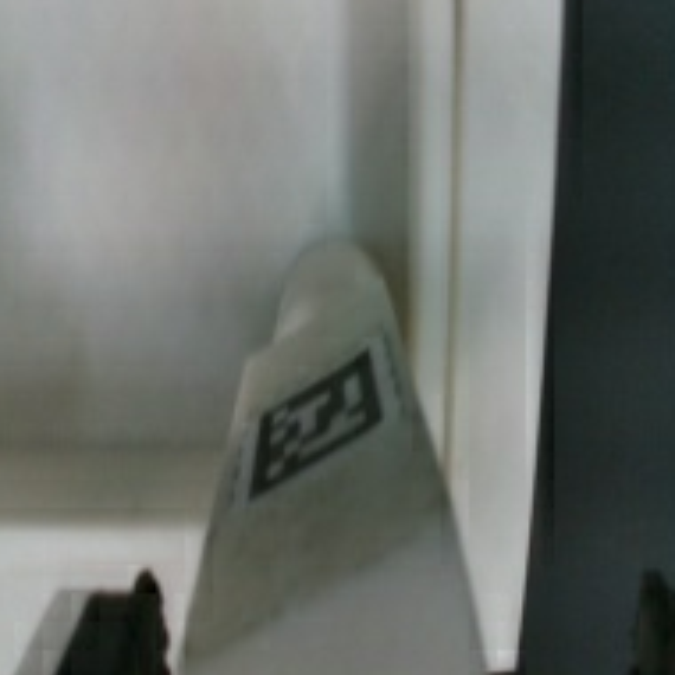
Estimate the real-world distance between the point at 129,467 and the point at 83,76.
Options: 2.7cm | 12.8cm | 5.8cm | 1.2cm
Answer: 5.8cm
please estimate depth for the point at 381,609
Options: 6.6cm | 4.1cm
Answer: 6.6cm
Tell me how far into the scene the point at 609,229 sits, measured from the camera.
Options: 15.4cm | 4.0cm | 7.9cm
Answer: 15.4cm
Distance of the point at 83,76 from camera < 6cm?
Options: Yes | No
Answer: No
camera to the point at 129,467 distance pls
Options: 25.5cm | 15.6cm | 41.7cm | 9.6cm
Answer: 15.6cm
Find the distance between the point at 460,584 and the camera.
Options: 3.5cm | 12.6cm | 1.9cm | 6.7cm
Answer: 6.7cm
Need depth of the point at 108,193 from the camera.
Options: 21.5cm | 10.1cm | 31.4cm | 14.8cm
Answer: 14.8cm
